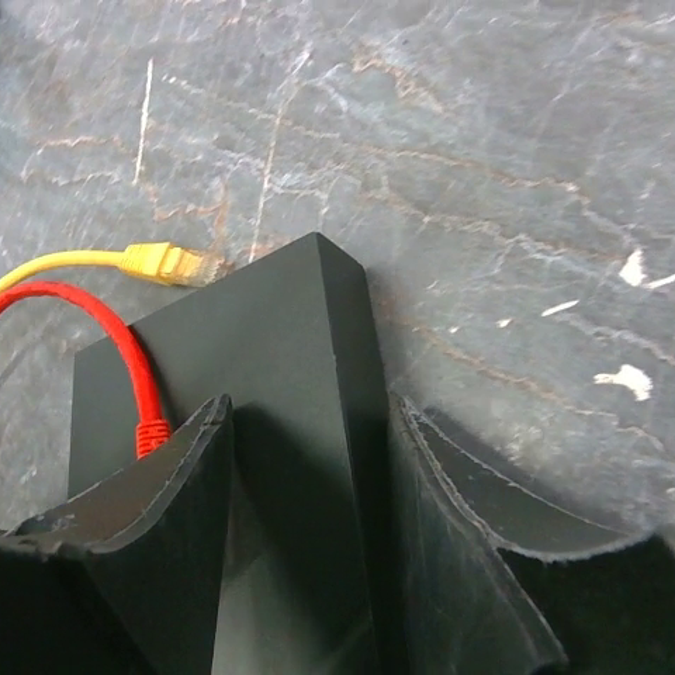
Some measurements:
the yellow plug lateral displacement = 5.1 cm to the left.
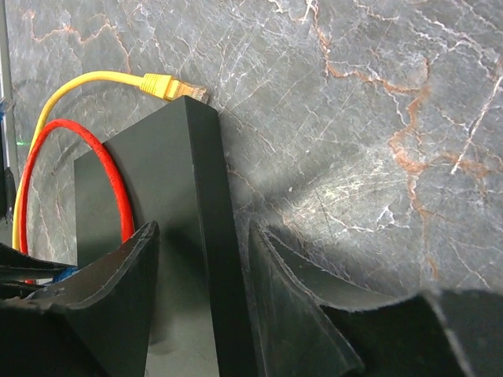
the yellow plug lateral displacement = 2.4 cm to the left.
